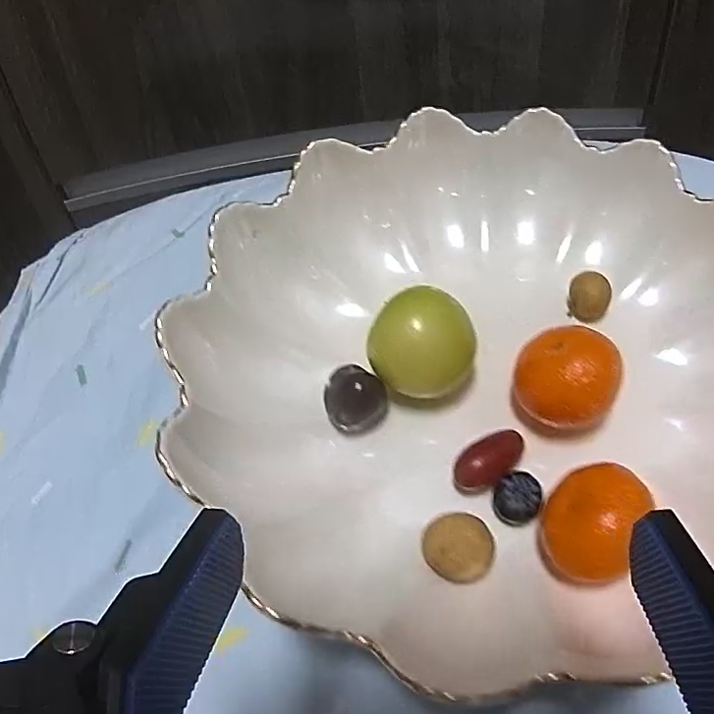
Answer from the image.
1. Suppose the planner mirrors the frame horizontally. Which side, right or left, holds the blueberry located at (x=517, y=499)?
left
2. Splitting the image down the middle and listing items per half, on which half's list, left or right, does the blueberry not appear?
left
